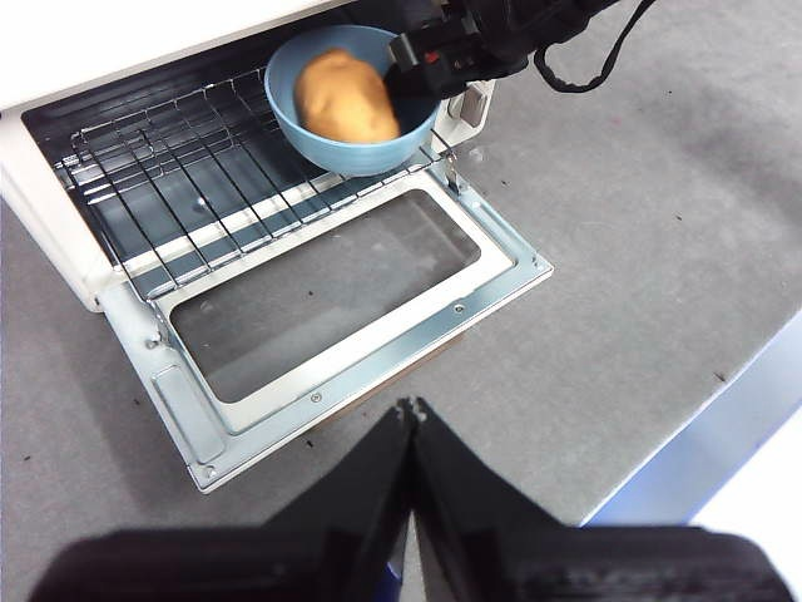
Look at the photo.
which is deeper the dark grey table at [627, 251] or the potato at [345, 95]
dark grey table
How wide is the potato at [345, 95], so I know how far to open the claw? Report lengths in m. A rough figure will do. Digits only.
0.06
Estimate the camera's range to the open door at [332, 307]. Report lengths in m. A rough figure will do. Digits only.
0.45
